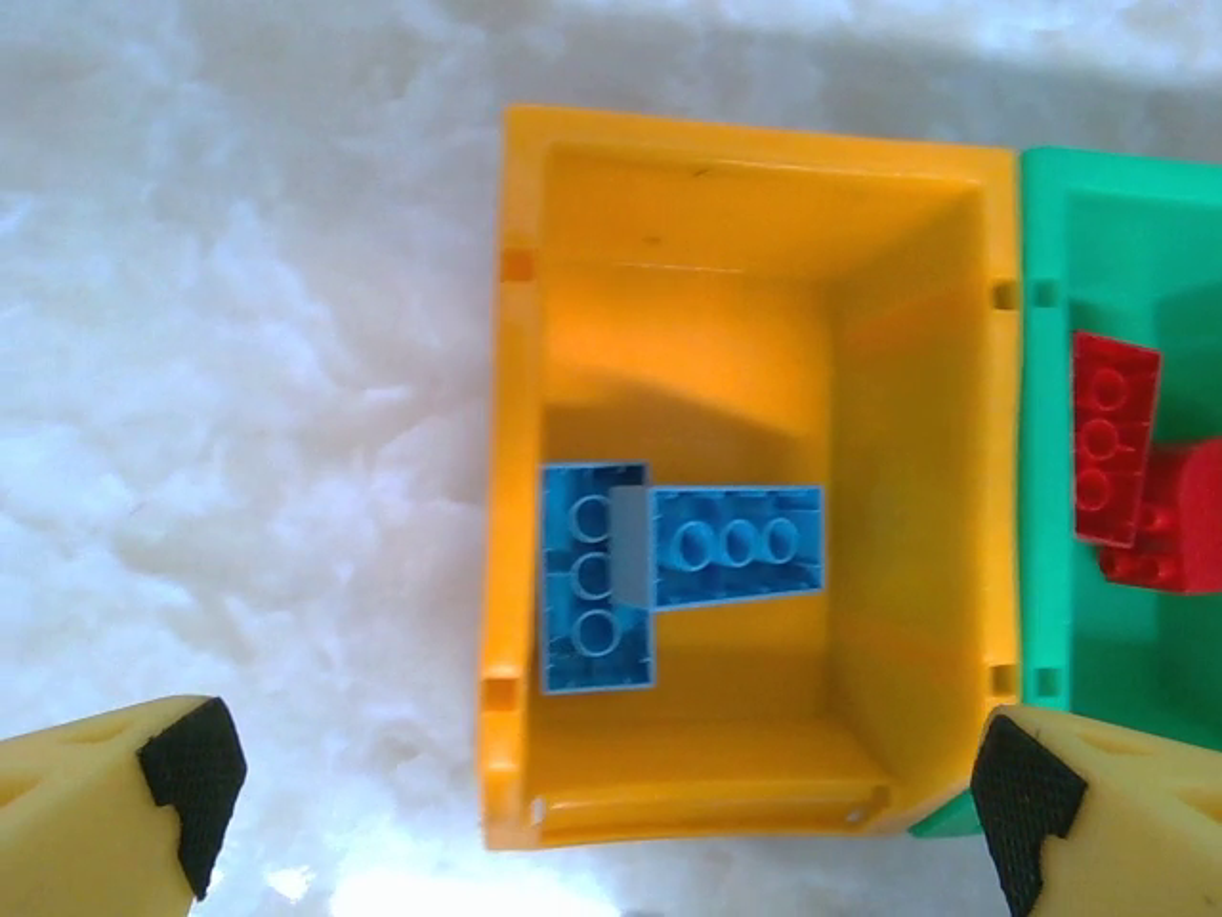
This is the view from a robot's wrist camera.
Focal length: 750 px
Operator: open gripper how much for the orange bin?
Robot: 4.7 inches.
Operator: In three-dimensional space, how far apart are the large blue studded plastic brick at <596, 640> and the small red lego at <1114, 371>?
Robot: 7.2 inches.
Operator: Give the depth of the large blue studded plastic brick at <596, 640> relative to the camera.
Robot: 8.3 inches.
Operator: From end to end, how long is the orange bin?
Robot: 7.0 inches.
